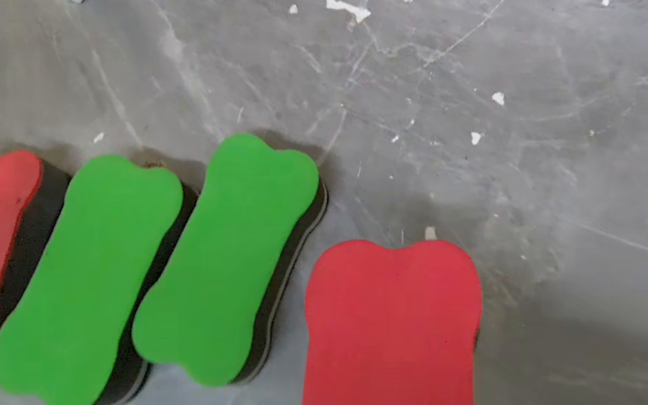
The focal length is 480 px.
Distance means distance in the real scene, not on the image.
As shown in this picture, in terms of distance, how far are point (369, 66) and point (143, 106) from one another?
0.091 meters

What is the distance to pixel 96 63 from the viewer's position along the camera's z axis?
0.208m

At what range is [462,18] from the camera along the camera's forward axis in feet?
0.608

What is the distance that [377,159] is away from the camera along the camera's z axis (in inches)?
6.87

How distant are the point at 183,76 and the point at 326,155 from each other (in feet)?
0.226

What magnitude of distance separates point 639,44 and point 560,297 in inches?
3.87

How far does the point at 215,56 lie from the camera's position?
19.9cm

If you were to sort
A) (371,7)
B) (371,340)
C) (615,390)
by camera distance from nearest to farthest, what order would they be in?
(371,340) → (615,390) → (371,7)

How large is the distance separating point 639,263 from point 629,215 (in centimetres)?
1.5

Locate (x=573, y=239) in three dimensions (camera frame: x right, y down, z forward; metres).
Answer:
(0.085, 0.011, 0.154)

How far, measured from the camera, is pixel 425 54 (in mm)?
184

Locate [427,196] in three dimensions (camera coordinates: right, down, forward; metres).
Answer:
(0.038, -0.002, 0.167)

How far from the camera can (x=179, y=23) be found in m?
0.207

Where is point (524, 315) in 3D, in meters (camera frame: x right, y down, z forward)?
(0.065, 0.034, 0.150)

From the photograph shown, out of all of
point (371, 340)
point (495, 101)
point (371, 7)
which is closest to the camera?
point (371, 340)

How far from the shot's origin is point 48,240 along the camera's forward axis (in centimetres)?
17.4

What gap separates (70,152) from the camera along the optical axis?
0.197 metres

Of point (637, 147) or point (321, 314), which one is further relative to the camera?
point (637, 147)

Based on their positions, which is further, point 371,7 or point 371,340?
point 371,7

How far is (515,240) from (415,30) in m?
0.087

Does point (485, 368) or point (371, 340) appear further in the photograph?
point (485, 368)

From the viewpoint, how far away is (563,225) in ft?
0.511
